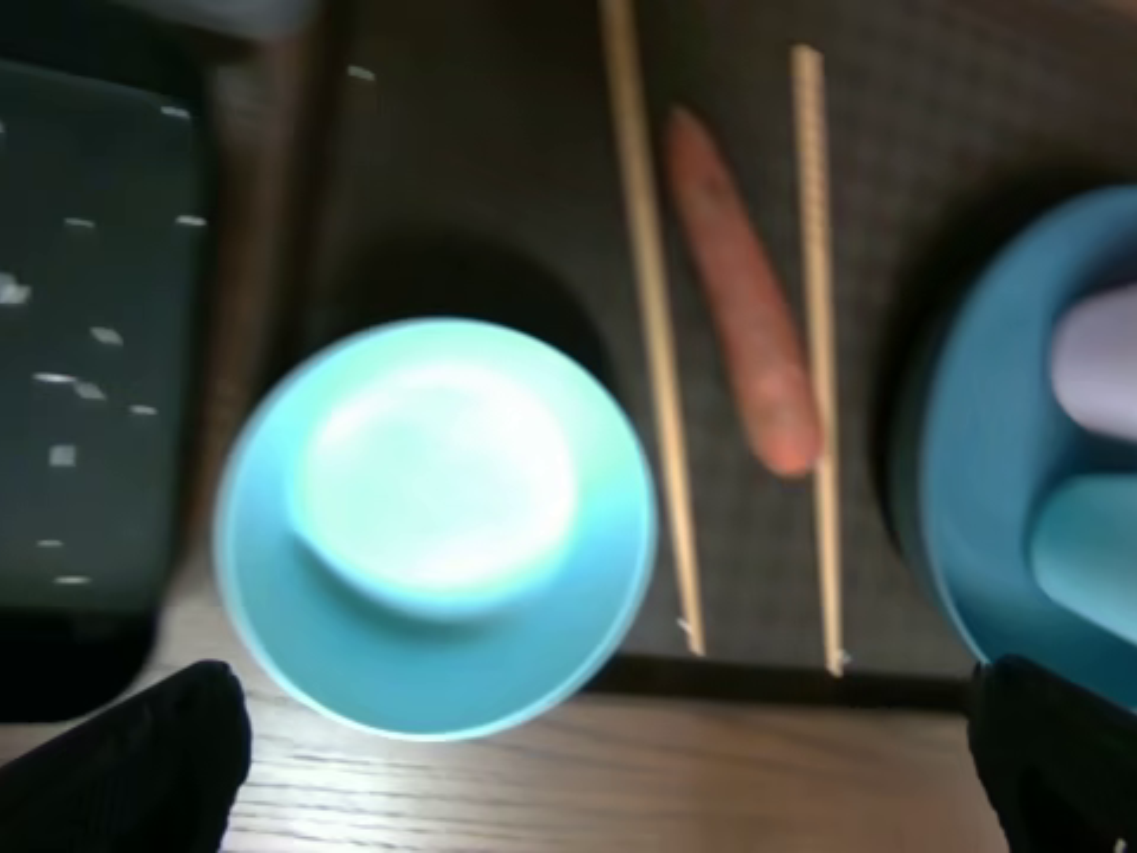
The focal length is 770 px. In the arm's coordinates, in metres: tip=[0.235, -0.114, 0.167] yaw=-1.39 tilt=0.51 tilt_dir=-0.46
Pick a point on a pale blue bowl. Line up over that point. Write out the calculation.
Pale blue bowl: at (432, 662)
Where the gripper would land: (442, 506)
Offset right in the image ~ -0.005 m
Offset up in the image ~ -0.048 m
Image right, in the arm's axes = (cos(yaw), sin(yaw)) = (cos(-1.39), sin(-1.39)) = (0.180, -0.984)
Image up, in the arm's axes = (-sin(yaw), cos(yaw)) = (0.984, 0.180)
Move = offset right * image right + offset up * image up = -0.005 * (0.180, -0.984) + (-0.048) * (0.984, 0.180) = (-0.048, -0.004) m
New position = tip + move = (0.235, -0.114) + (-0.048, -0.004) = (0.187, -0.118) m
Length of the move = sqrt((-0.048)**2 + (-0.004)**2) = 0.048 m
Lined up before moving (within 0.02 m)? 0.048 >= 0.02, so no
